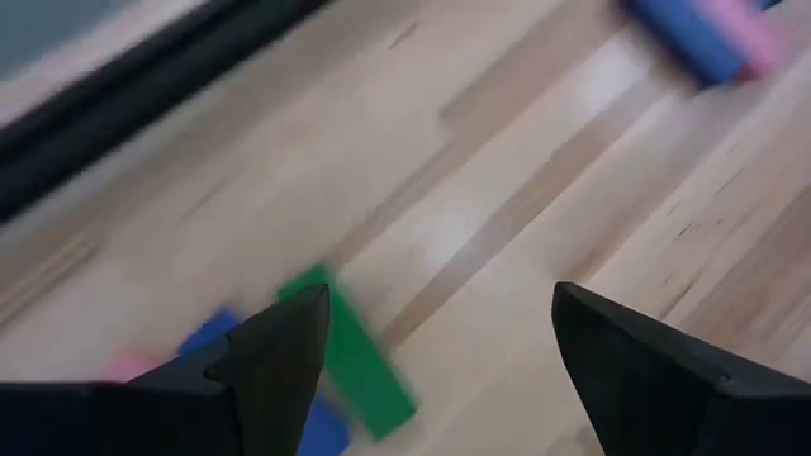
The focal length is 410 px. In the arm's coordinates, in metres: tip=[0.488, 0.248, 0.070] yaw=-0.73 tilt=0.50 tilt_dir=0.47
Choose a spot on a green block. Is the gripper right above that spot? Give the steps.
Green block: pixel (370, 386)
Where the gripper would land: (399, 293)
Offset right in the image ≈ -0.014 m
Offset up in the image ≈ -0.037 m
Image right, in the arm's axes = (cos(yaw), sin(yaw)) = (cos(-0.73), sin(-0.73)) = (0.745, -0.667)
Image up, in the arm's axes = (-sin(yaw), cos(yaw)) = (0.667, 0.745)
Move = offset right * image right + offset up * image up = -0.014 * (0.745, -0.667) + (-0.037) * (0.667, 0.745) = (-0.035, -0.018) m
Goal = tip + move = (0.488, 0.248) + (-0.035, -0.018) = (0.453, 0.230) m
Distance to move = sqrt((-0.035)^2 + (-0.018)^2) = 0.039 m
Lined up (within 0.02 m)? 0.039 >= 0.02, so no
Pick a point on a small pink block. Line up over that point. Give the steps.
Small pink block: pixel (741, 20)
Where the gripper would land: (399, 293)
Offset right in the image ≈ 0.179 m
Offset up in the image ≈ 0.142 m
Image right, in the arm's axes = (cos(yaw), sin(yaw)) = (cos(-0.73), sin(-0.73)) = (0.745, -0.667)
Image up, in the arm's axes = (-sin(yaw), cos(yaw)) = (0.667, 0.745)
Move = offset right * image right + offset up * image up = 0.179 * (0.745, -0.667) + 0.142 * (0.667, 0.745) = (0.228, -0.014) m
Goal = tip + move = (0.488, 0.248) + (0.228, -0.014) = (0.716, 0.234) m
Distance to move = sqrt(0.228^2 + (-0.014)^2) = 0.228 m
Lined up already (within 0.02 m)? 0.228 >= 0.02, so no
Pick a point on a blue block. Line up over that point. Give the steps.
Blue block: pixel (711, 58)
Where the gripper would land: (399, 293)
Offset right in the image ≈ 0.164 m
Offset up in the image ≈ 0.121 m
Image right, in the arm's axes = (cos(yaw), sin(yaw)) = (cos(-0.73), sin(-0.73)) = (0.745, -0.667)
Image up, in the arm's axes = (-sin(yaw), cos(yaw)) = (0.667, 0.745)
Move = offset right * image right + offset up * image up = 0.164 * (0.745, -0.667) + 0.121 * (0.667, 0.745) = (0.203, -0.019) m
Goal = tip + move = (0.488, 0.248) + (0.203, -0.019) = (0.691, 0.229) m
Distance to move = sqrt(0.203^2 + (-0.019)^2) = 0.204 m
Lined up already (within 0.02 m)? 0.204 >= 0.02, so no
